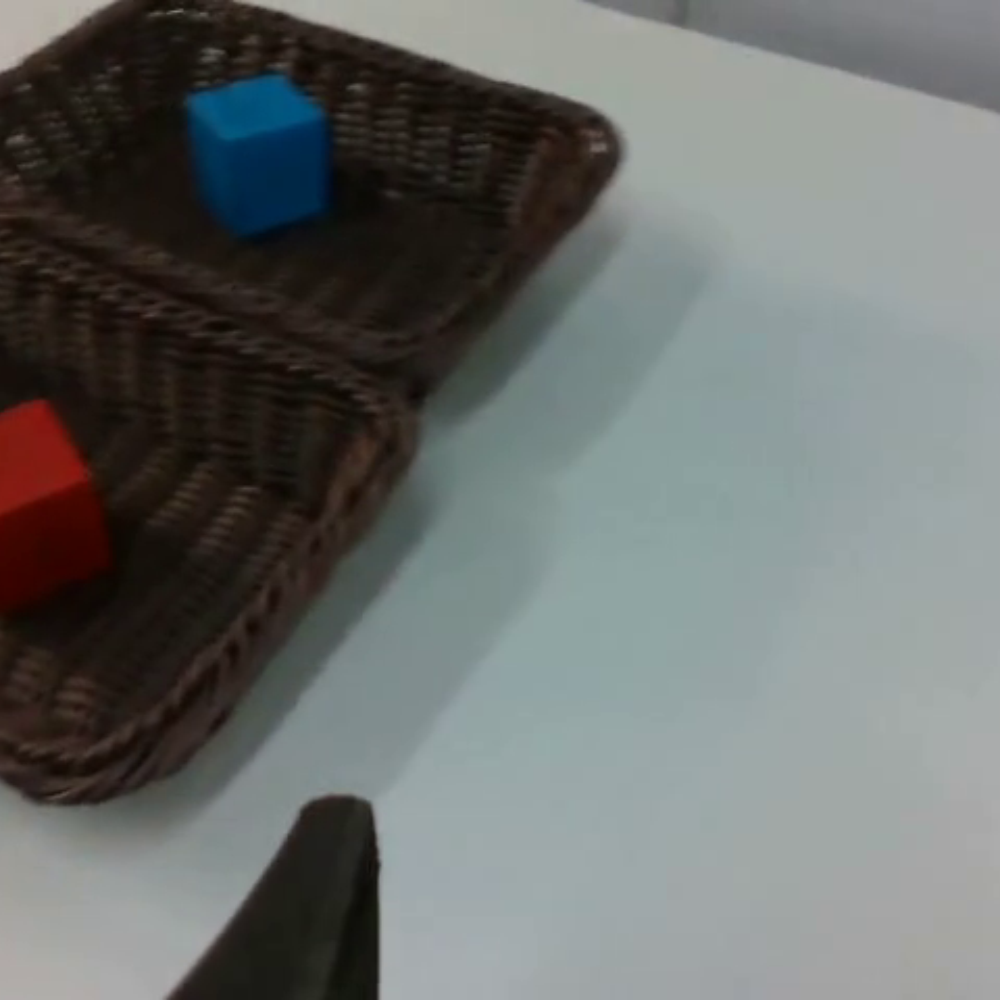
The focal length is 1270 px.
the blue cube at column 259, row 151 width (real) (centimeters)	7.1
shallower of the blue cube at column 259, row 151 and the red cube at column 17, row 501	red cube
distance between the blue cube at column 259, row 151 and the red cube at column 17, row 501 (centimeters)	22.5
